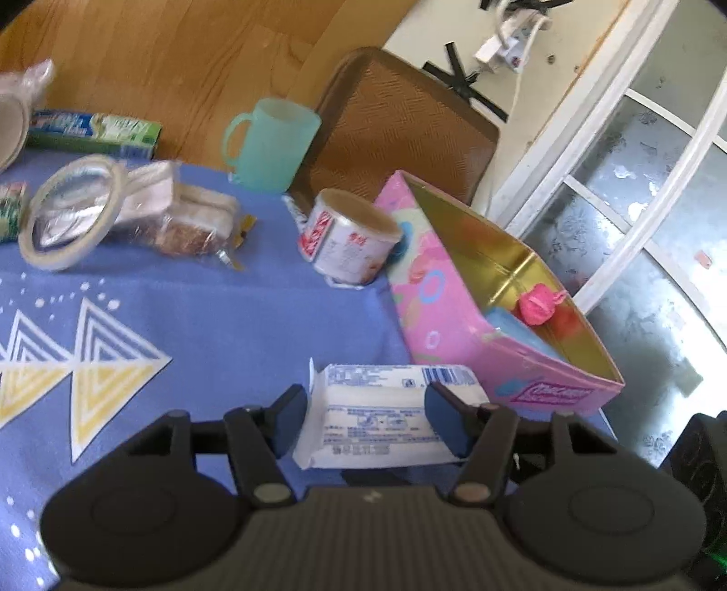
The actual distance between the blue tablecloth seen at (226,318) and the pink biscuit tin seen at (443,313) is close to 15cm.
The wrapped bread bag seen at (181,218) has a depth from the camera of 19cm.
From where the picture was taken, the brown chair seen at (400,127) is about 44cm away.
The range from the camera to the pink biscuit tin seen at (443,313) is 24cm.
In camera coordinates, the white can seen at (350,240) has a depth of 27cm.
